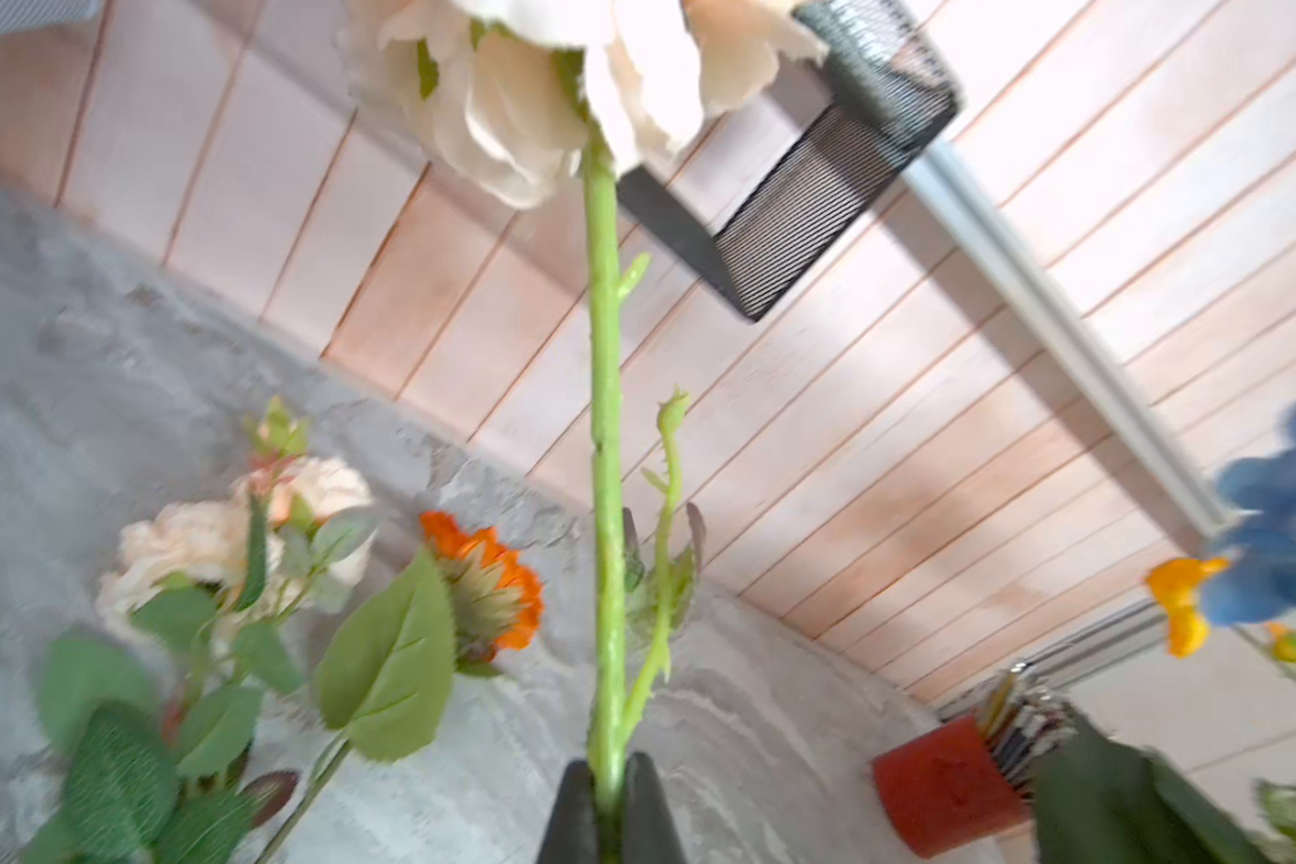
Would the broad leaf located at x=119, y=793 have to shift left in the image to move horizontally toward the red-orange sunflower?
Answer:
No.
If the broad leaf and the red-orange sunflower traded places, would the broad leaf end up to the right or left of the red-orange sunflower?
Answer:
Right.
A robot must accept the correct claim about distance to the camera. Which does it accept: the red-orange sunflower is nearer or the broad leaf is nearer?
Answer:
The broad leaf is nearer.
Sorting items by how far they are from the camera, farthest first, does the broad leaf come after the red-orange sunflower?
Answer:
Yes.
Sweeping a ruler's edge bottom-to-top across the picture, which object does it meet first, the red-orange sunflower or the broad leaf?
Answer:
The broad leaf.
